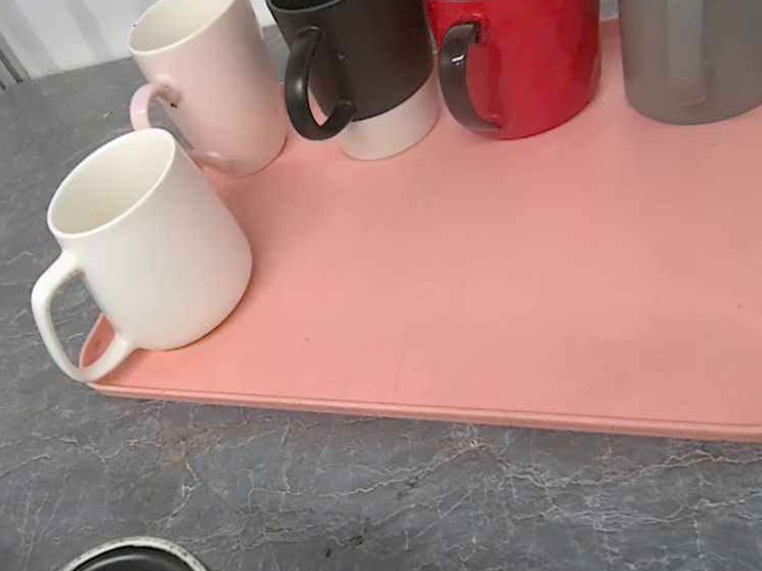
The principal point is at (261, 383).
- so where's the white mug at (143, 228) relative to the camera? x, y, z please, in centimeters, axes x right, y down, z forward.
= -7.7, -6.9, 35.2
